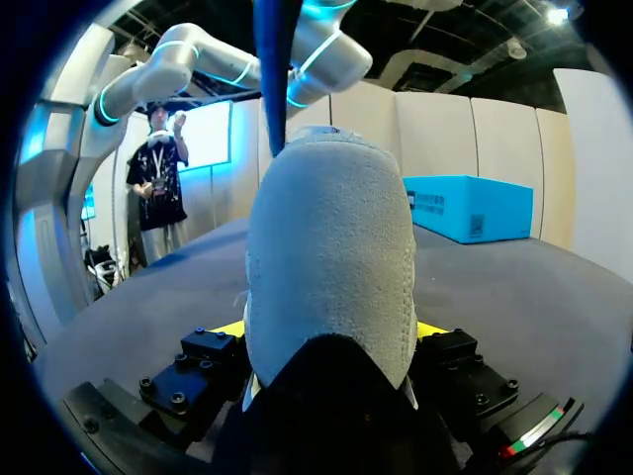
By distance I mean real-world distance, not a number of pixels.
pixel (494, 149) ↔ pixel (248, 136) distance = 2389 millimeters
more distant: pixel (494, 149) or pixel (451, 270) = Pixel (494, 149)
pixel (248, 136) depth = 1722 millimeters
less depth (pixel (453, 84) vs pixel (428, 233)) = Pixel (428, 233)
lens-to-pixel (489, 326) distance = 134 millimeters
